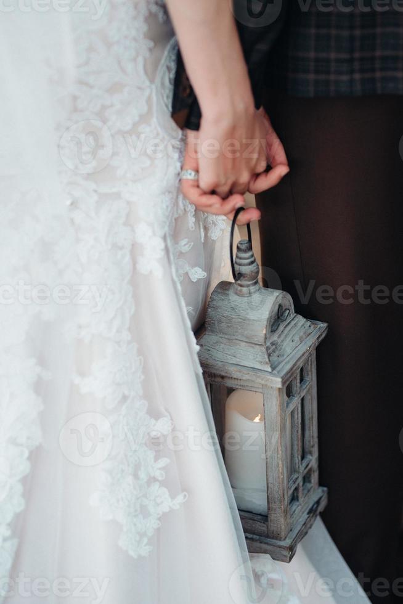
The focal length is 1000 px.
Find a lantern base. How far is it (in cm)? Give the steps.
Pixel: (293, 536)
Opposite edges: (249, 553), (326, 503)
Size in pixels = sqrt((326 - 249)^2 + (553 - 503)^2) = 92 px
True size ≈ 10.1 cm
Depth = focal length * true size / size in pixels = 1000 * 10.1 / 92 = 109.8 cm
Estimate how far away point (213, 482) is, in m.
1.02
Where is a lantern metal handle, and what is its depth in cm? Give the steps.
Pixel: (232, 239)
Opposite edges: (233, 280), (241, 208)
Size in pixels = sqrt((241 - 233)^2 + (280 - 208)^2) = 72 px
True size ≈ 7.2 cm
Depth = focal length * true size / size in pixels = 1000 * 7.2 / 72 = 100.0 cm
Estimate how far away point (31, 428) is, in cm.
94.9
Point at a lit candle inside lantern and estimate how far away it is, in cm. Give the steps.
Pixel: (246, 449)
Opposite edges: (241, 390), (251, 511)
Size in pixels = sqrt((251 - 241)^2 + (511 - 390)^2) = 121 px
True size ≈ 13.1 cm
Depth = focal length * true size / size in pixels = 1000 * 13.1 / 121 = 108.3 cm
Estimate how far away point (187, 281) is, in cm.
105.0
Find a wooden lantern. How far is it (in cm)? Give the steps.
Pixel: (287, 396)
Opposite edges: (240, 241), (289, 559)
Size in pixels = sqrt((289 - 240)^2 + (559 - 241)^2) = 322 px
True size ≈ 34.0 cm
Depth = focal length * true size / size in pixels = 1000 * 34.0 / 322 = 105.6 cm
